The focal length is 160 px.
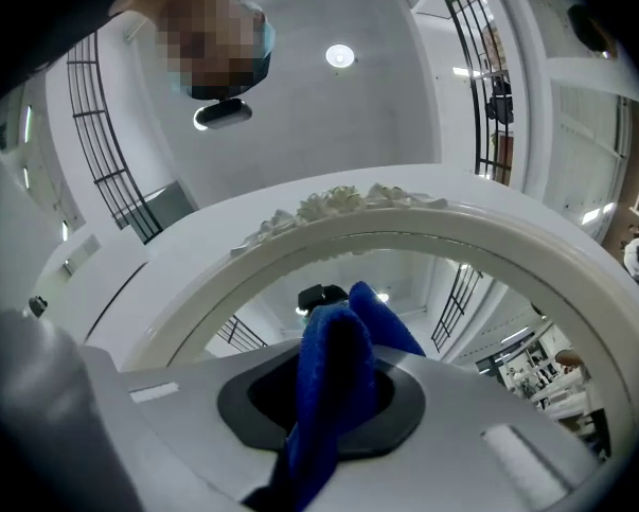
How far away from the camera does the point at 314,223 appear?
229 mm

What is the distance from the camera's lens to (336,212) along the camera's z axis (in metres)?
0.225

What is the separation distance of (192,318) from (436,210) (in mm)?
330

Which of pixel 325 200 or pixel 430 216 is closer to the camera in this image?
pixel 430 216

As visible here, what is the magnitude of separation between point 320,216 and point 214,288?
0.177 m

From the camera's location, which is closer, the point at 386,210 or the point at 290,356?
the point at 290,356

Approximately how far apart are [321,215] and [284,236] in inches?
2.44

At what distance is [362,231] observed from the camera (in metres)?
0.223

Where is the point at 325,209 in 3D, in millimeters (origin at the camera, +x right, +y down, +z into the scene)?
(9, -69, 231)

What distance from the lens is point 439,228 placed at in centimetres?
16.5

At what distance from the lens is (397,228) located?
0.199m

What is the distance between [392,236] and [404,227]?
0.022m

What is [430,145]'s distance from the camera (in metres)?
2.560

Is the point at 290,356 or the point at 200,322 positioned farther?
the point at 200,322

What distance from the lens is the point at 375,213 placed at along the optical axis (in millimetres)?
206

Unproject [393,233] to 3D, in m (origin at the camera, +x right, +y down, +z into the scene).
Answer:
(0.101, -0.031, 0.206)

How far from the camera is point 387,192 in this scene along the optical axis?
0.205 metres

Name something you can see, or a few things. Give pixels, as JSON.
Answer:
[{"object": "cloth", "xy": [331, 391]}]
